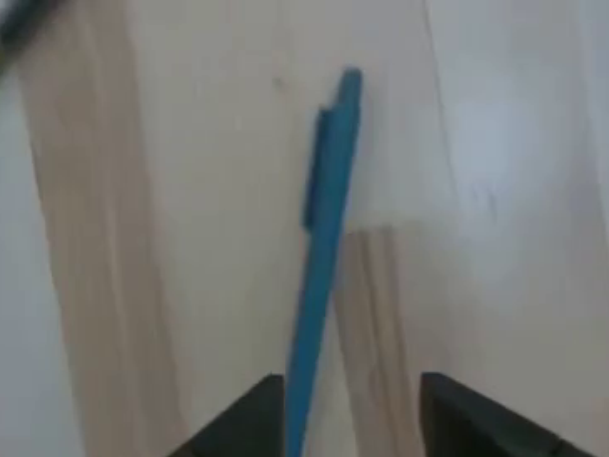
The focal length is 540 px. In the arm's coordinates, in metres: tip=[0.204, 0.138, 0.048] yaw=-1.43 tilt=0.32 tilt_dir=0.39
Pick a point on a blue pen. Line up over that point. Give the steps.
Blue pen: pixel (321, 262)
Spot straight below the gripper: (350, 347)
Error right in the picture ≈ -0.009 m
Error up in the picture ≈ 0.027 m
Picture right, in the arm's axes = (cos(yaw), sin(yaw)) = (cos(-1.43), sin(-1.43)) = (0.140, -0.990)
Picture up, in the arm's axes = (-sin(yaw), cos(yaw)) = (0.990, 0.140)
Move = error right × picture right + error up × picture up = -0.009 × (0.140, -0.990) + 0.027 × (0.990, 0.140) = (0.025, 0.013) m
Goal = tip + move = (0.204, 0.138) + (0.025, 0.013) = (0.229, 0.151) m
Length of the move = √(0.025² + 0.013²) = 0.028 m
Already lined up (within 0.02 m)? 0.028 ≥ 0.02, so no
